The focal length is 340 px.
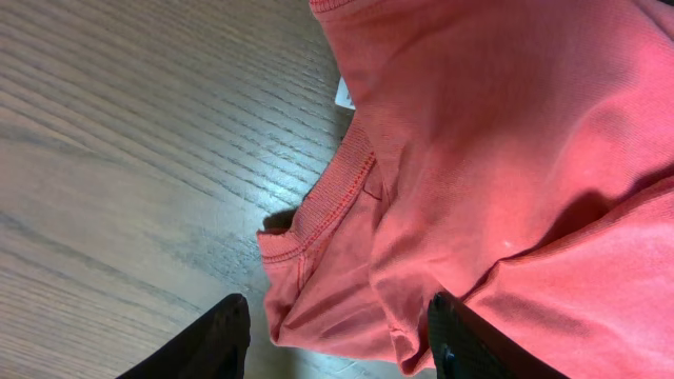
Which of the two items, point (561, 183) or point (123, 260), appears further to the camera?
point (123, 260)

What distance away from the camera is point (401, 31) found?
137mm

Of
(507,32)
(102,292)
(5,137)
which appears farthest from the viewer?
(102,292)

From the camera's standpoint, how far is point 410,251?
0.155 m

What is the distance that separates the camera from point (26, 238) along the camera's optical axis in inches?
7.64

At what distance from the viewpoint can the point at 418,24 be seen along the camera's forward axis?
13.5 centimetres

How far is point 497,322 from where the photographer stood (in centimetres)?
17.2

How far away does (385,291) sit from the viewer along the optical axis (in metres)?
0.167

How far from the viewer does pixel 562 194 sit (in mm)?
147

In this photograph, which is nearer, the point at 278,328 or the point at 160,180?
the point at 160,180

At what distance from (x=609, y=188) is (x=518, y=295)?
2.47 inches

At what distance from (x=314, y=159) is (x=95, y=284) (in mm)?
156

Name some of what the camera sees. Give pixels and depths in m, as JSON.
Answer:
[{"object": "collar", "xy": [326, 211], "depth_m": 0.171}]

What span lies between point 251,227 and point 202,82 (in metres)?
0.076

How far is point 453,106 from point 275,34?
0.083 m

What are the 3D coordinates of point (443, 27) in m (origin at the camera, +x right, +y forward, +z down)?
(0.041, 0.134, -0.064)

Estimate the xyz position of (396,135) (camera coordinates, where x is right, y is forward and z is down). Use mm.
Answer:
(24, 145, -23)

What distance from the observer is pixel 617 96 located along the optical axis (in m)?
0.131
